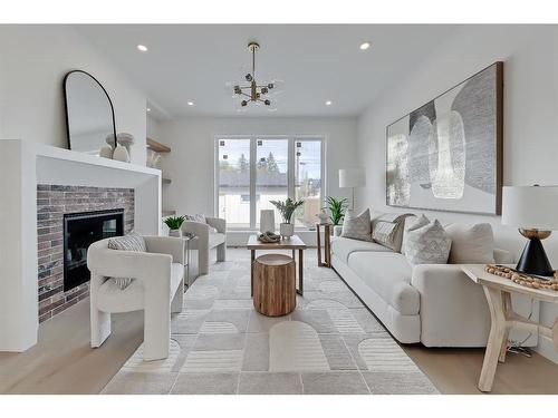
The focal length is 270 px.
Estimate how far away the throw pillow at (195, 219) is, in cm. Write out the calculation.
Opposite edges: (184, 216), (206, 219)
Actual size ≈ 33.7 cm
Size in pixels = sqrt((206 - 184)^2 + (219 - 216)^2) = 22 px
Distance = focal length * actual size / size in pixels = 270 * 33.7 / 22 = 413.6 cm
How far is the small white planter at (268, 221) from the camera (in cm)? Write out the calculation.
Opposite edges: (267, 209), (267, 232)
Actual size ≈ 27.9 cm
Size in pixels = 232 - 209 = 23 px
Distance = focal length * actual size / size in pixels = 270 * 27.9 / 23 = 327.5 cm
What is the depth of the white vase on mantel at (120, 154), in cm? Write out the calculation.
Opposite edges: (118, 143), (118, 161)
Actual size ≈ 18.9 cm
Size in pixels = 161 - 143 = 18 px
Distance = focal length * actual size / size in pixels = 270 * 18.9 / 18 = 283.5 cm
